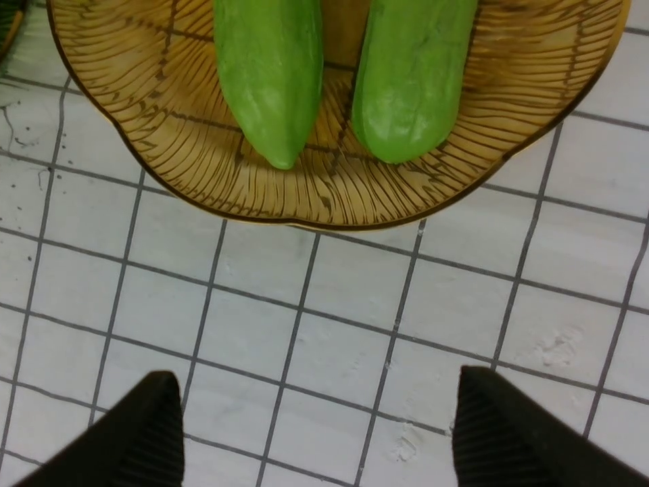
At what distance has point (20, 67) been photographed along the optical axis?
31.8cm

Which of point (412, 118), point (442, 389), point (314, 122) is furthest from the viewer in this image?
point (442, 389)

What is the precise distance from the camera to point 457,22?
0.250 meters

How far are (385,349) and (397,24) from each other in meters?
0.150

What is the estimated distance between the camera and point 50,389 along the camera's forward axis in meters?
0.328

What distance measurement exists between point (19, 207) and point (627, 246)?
11.98 inches

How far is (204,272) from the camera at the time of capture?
0.313m

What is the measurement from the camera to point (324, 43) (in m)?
0.297

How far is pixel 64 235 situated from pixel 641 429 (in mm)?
300

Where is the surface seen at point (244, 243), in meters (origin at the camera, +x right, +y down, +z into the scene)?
(-0.041, 0.000, 0.310)

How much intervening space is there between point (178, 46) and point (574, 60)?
0.600 feet

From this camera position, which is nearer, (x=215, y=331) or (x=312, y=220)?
(x=312, y=220)

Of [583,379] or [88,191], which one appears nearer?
[583,379]

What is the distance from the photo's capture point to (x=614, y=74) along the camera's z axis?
0.934ft

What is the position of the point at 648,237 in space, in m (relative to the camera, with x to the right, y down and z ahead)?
(0.146, -0.002, 0.286)

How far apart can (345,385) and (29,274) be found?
0.588ft

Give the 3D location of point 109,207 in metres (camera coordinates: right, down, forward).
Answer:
(-0.112, -0.019, 0.317)

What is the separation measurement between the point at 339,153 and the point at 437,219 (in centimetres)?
5.6

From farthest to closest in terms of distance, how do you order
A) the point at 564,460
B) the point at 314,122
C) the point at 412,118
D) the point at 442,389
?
the point at 442,389 → the point at 314,122 → the point at 412,118 → the point at 564,460

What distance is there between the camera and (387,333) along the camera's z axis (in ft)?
0.993

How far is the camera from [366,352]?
0.999 ft

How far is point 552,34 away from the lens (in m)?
0.275

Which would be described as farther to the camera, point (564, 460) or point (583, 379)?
point (583, 379)
